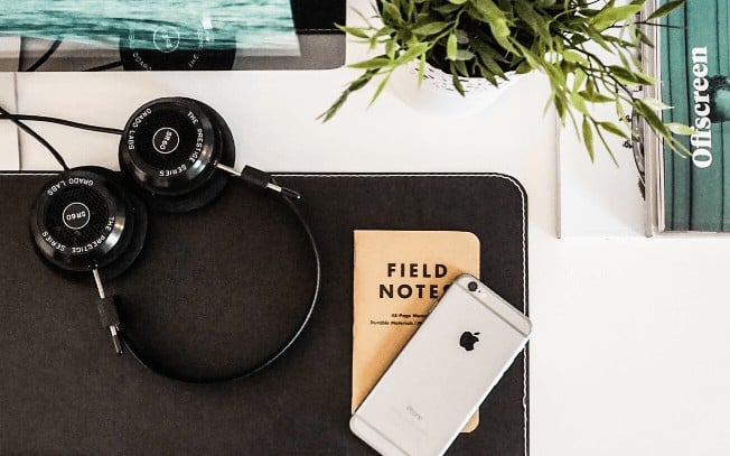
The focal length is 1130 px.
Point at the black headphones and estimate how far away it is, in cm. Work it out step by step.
Pixel: (156, 180)
Edge pixels: (55, 266), (232, 142)
Apparent size = √((232 - 55)² + (266 - 142)²) = 216 px
Actual size ≈ 14.3 cm
Depth = focal length · actual size / apparent size = 1130 · 14.3 / 216 = 74.8 cm
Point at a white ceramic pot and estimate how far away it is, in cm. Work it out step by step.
Pixel: (446, 91)
Edge pixels: (387, 85), (508, 89)
Apparent size = √((508 - 387)² + (89 - 85)²) = 121 px
Actual size ≈ 8.2 cm
Depth = focal length · actual size / apparent size = 1130 · 8.2 / 121 = 76.6 cm
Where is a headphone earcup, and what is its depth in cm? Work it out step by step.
Pixel: (176, 154)
Edge pixels: (150, 102), (203, 205)
Apparent size = √((203 - 150)² + (205 - 102)²) = 116 px
Actual size ≈ 7.7 cm
Depth = focal length · actual size / apparent size = 1130 · 7.7 / 116 = 75.0 cm
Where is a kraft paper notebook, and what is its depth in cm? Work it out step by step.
Pixel: (400, 295)
Edge pixels: (353, 409), (431, 232)
Apparent size = √((431 - 353)² + (409 - 232)²) = 193 px
Actual size ≈ 13.2 cm
Depth = focal length · actual size / apparent size = 1130 · 13.2 / 193 = 77.3 cm
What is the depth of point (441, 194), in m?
0.78
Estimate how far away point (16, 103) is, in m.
0.81
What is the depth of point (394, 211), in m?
0.78
